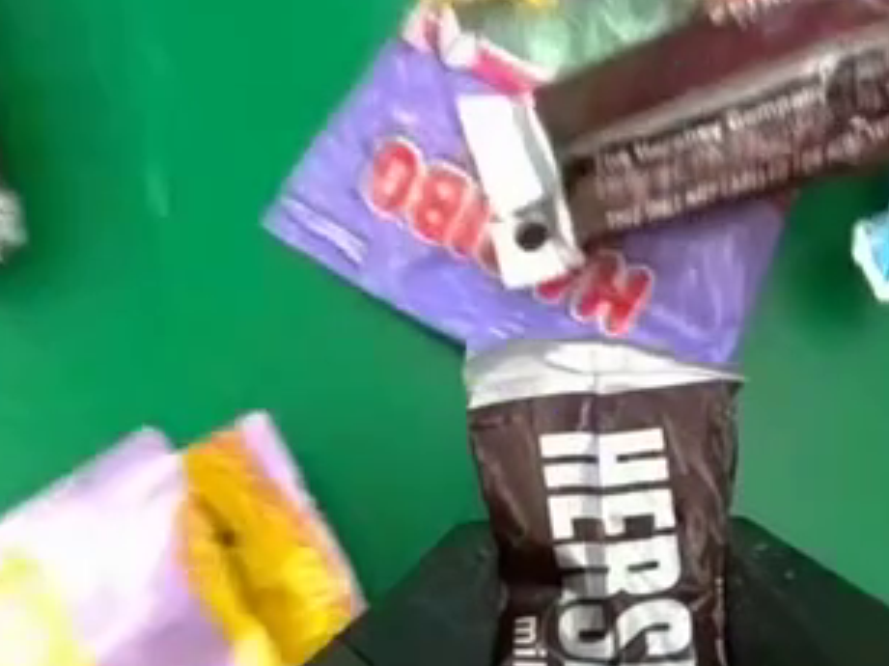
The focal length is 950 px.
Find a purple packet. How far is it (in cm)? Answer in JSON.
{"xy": [380, 207], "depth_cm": 14.8}
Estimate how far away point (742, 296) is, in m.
0.138
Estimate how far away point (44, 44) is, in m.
0.155
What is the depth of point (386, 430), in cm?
14.5
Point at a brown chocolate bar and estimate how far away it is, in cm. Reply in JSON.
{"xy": [812, 85], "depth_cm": 12.8}
